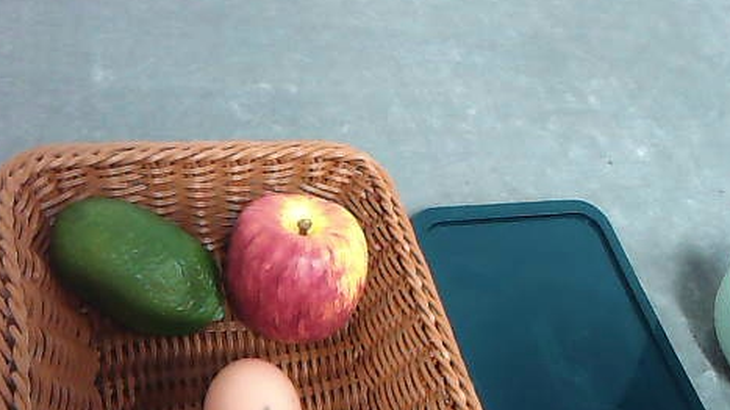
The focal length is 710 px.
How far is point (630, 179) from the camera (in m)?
0.591
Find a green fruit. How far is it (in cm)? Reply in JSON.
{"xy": [128, 260], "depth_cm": 32.7}
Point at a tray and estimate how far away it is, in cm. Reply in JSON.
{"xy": [569, 356], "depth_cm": 46.1}
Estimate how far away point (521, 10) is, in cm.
67.6
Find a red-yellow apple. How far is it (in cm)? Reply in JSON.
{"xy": [296, 277], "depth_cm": 33.8}
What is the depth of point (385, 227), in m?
0.396
